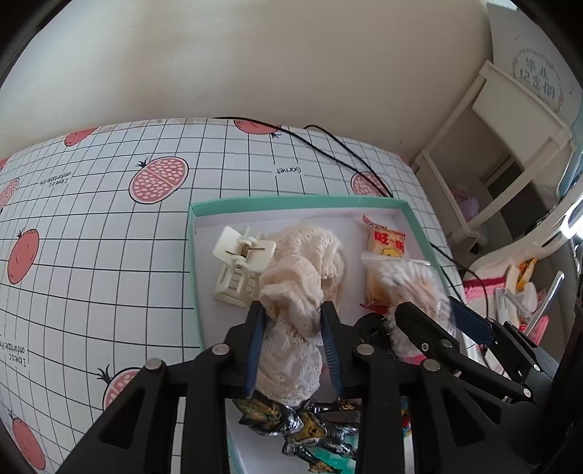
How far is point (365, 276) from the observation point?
200 millimetres

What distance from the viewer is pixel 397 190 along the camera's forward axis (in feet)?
0.951

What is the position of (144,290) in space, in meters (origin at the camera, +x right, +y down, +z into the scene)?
(-0.113, 0.030, 0.145)

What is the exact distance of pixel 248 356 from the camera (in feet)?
0.249

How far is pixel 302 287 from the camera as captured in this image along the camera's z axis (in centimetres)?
11.0

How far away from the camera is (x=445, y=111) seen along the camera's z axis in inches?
12.10

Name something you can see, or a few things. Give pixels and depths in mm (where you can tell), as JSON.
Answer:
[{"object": "cream lace scrunchie", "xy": [292, 284]}, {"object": "teal-rimmed box", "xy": [299, 201], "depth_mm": 193}]

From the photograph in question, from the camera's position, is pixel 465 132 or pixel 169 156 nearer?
pixel 169 156

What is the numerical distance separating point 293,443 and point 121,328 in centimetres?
14.4

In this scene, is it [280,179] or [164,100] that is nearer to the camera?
[280,179]

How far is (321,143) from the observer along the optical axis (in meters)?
0.291

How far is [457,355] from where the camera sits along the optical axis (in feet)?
0.268

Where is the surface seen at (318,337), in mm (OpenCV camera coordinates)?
(15, 45, 110)

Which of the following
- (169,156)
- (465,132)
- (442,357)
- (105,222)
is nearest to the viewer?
(442,357)

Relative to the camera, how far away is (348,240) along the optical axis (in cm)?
21.4

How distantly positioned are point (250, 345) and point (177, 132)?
27.2 centimetres

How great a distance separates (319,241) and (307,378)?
0.084 metres

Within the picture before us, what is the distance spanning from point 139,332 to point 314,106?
15.52 inches
